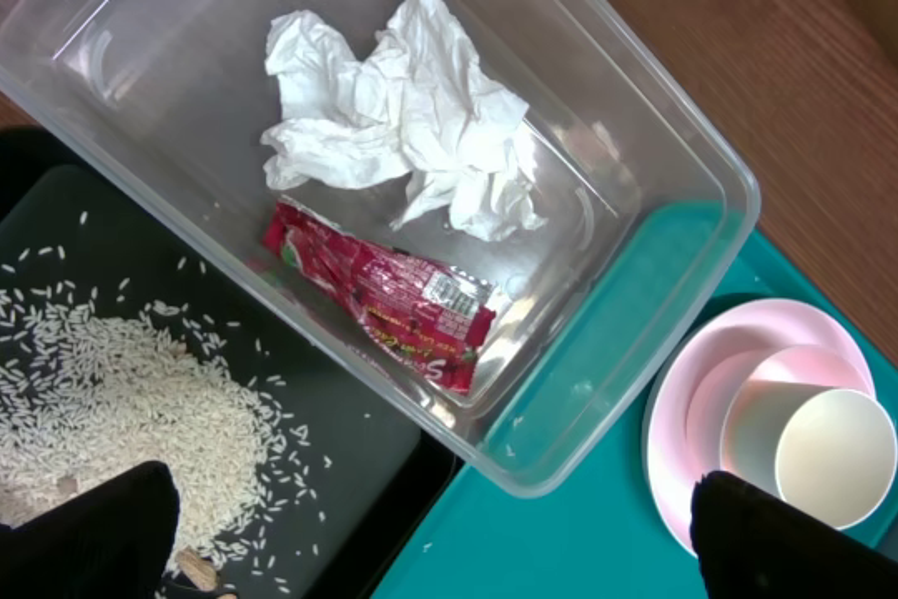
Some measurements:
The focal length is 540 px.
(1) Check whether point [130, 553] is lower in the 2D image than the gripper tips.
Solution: yes
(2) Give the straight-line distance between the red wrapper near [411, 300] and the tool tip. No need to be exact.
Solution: 8 inches
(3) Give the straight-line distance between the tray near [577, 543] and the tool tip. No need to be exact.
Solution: 12 inches
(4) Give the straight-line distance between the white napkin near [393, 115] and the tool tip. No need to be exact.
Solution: 8 inches
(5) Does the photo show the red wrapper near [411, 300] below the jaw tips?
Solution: no
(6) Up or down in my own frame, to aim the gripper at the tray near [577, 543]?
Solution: down
